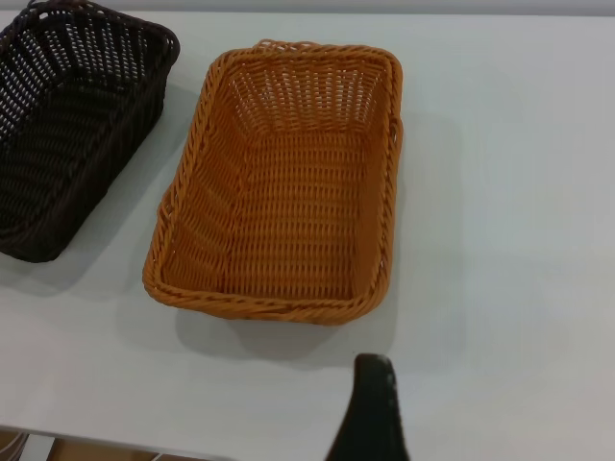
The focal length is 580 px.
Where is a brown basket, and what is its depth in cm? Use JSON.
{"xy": [274, 230], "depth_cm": 54.7}
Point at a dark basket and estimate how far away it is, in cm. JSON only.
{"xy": [84, 66], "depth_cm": 67.6}
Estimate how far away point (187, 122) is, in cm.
65.3
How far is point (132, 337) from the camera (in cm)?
52.0
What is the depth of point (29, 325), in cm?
53.9
